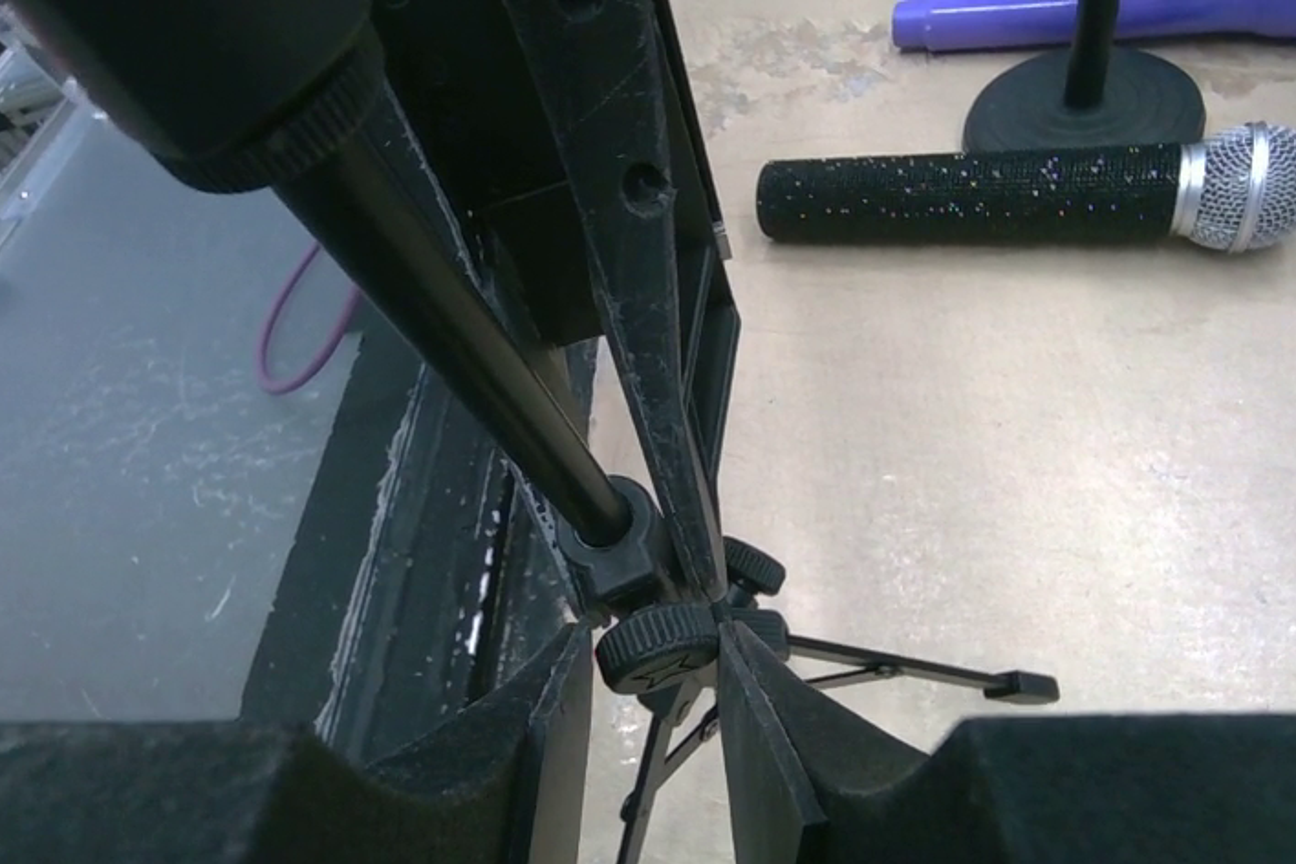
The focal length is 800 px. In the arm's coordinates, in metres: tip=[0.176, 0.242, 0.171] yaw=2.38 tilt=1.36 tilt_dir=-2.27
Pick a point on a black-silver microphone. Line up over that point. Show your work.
Black-silver microphone: at (1225, 191)
Where the gripper would land: (653, 644)
Offset right in the picture: about 0.204 m
Offset up in the picture: about 0.207 m
Picture right, in the arm's axes = (cos(yaw), sin(yaw)) = (cos(2.38), sin(2.38)) = (-0.724, 0.690)
Picture up, in the arm's axes = (-sin(yaw), cos(yaw)) = (-0.690, -0.724)
Move = offset right * picture right + offset up * picture up = 0.204 * (-0.724, 0.690) + 0.207 * (-0.690, -0.724) = (-0.291, -0.009) m
Goal = tip + move = (0.176, 0.242) + (-0.291, -0.009) = (-0.115, 0.233) m
Length of the move = sqrt((-0.291)^2 + (-0.009)^2) = 0.291 m
Already lined up (within 0.02 m)? 0.291 >= 0.02, so no
